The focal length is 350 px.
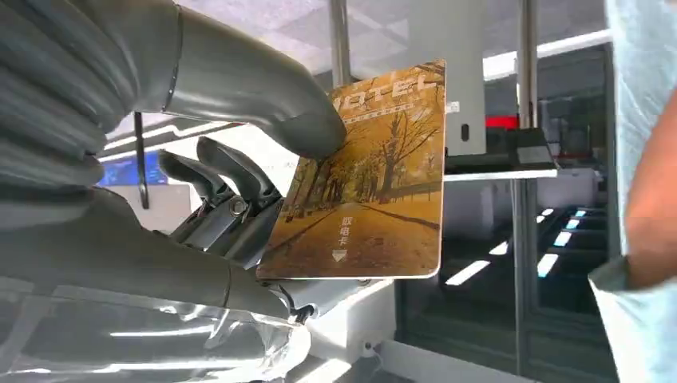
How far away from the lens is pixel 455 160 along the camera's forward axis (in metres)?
0.960

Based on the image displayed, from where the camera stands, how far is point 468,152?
95.1 cm

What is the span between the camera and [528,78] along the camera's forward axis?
4.099ft
